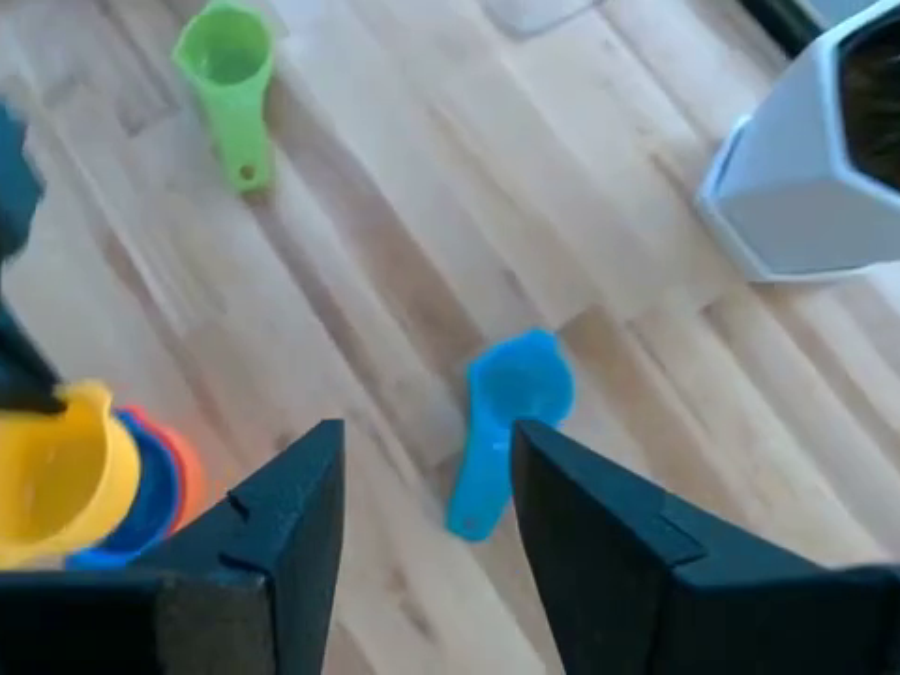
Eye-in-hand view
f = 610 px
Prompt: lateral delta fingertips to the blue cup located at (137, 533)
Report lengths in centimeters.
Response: 14.7 left

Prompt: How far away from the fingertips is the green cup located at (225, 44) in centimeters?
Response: 43.5

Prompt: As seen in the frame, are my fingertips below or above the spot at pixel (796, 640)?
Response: above

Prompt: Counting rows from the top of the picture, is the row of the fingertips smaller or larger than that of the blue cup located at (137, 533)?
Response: smaller

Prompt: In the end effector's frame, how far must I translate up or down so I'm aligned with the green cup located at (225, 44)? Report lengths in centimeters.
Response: 10.4 up

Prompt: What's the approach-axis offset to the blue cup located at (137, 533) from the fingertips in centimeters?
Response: 18.5

